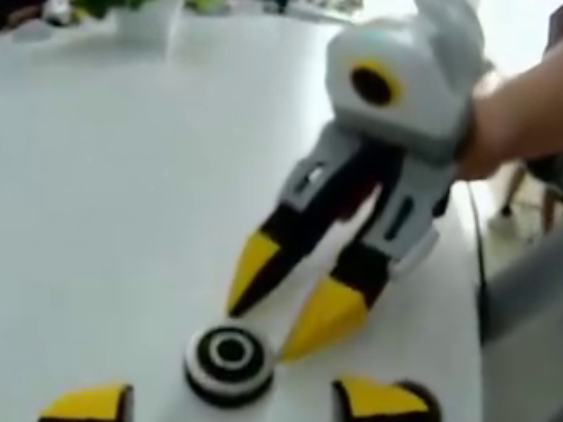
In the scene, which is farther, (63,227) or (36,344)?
(63,227)

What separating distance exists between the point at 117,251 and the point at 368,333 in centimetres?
16.4

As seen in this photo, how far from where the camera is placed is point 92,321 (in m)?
0.166

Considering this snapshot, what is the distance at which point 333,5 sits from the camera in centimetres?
372.7

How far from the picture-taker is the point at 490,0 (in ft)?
12.917

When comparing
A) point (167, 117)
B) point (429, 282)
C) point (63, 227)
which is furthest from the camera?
point (167, 117)

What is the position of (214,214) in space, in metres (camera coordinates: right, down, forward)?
(-0.049, 0.002, 0.263)

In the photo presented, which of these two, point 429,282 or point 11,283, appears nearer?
point 11,283

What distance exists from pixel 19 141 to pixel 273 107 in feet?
1.048

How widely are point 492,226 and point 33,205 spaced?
91.50 inches

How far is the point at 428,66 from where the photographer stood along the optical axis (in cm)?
14.4

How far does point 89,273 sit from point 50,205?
8.0 cm

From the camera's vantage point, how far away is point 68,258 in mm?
195

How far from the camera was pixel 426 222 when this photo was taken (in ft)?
0.546

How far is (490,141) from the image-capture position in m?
0.212

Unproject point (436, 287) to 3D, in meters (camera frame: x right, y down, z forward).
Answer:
(0.119, 0.056, 0.251)

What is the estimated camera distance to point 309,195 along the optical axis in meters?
0.198

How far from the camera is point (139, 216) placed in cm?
24.3

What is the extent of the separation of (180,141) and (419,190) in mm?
249

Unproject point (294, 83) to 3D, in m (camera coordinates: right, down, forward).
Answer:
(0.026, -0.219, 0.597)

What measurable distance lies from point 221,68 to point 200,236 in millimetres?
450

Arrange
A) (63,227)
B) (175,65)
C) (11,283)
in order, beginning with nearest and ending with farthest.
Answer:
(11,283), (63,227), (175,65)

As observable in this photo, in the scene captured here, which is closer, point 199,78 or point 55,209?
point 55,209
